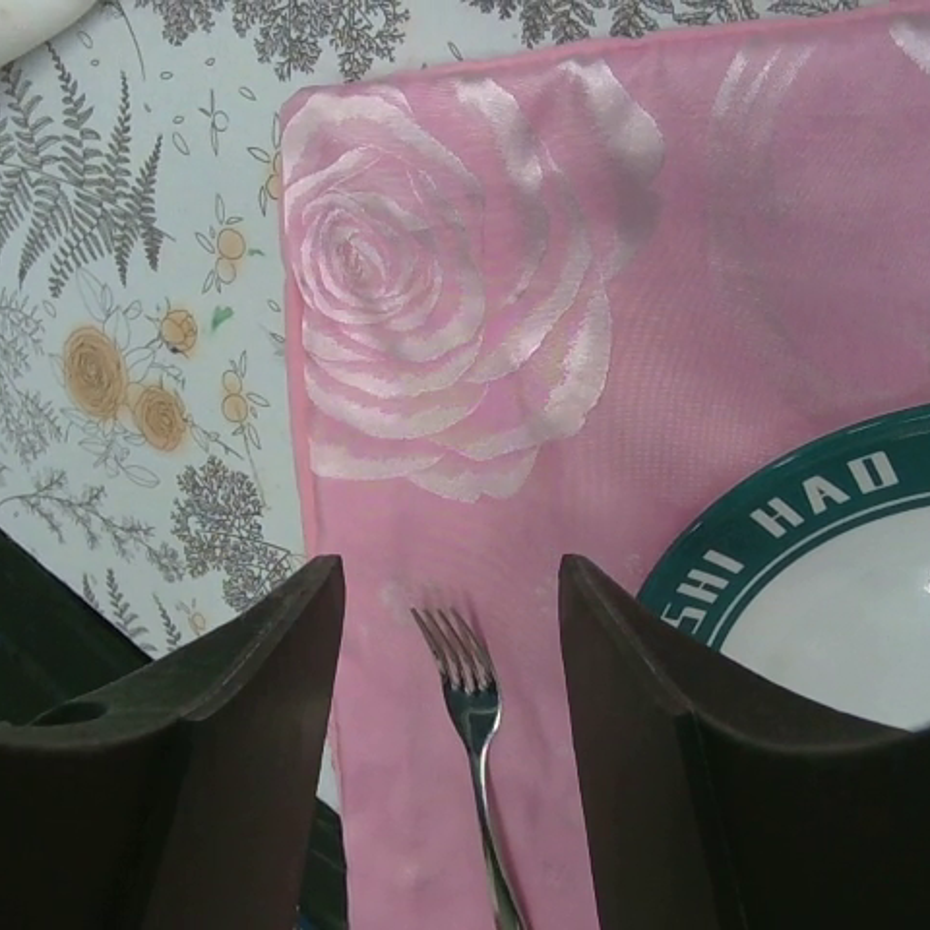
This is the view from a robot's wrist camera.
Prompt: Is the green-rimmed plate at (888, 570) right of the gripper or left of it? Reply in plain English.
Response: Confirmed: right.

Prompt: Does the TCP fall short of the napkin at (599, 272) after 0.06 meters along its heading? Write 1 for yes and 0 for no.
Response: 1

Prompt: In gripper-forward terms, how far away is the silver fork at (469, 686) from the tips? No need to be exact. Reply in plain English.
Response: 0.03 meters ahead.

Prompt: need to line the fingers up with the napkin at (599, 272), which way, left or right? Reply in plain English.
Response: That's right.

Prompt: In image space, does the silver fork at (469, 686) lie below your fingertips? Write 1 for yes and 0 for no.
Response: 1.

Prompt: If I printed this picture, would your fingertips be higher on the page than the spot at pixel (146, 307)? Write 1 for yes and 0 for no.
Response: 0.

